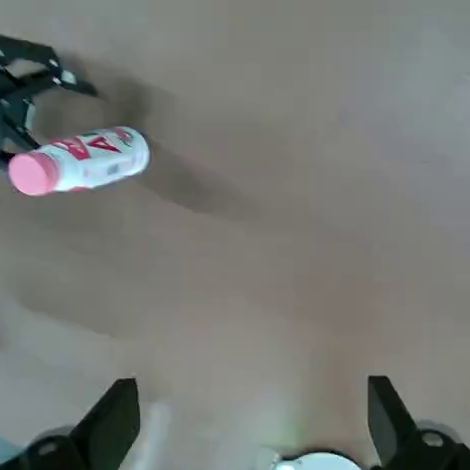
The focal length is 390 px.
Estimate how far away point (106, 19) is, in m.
0.496
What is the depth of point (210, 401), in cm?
68.6
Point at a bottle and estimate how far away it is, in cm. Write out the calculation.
Position in the image: (97, 158)
Edges: (72, 137), (86, 189)
Apparent span = sqrt((86 - 72)^2 + (189 - 137)^2) = 54 px
Physical span: about 5.6 cm
Depth = focal length * physical span / apparent span = 390 * 5.6 / 54 = 40.4 cm
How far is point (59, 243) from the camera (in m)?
0.616
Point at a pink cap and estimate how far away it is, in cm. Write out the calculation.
Position in the image: (33, 173)
Edges: (33, 152), (33, 195)
Apparent span = 195 - 152 = 43 px
Physical span: about 4.1 cm
Depth = focal length * physical span / apparent span = 390 * 4.1 / 43 = 37.2 cm
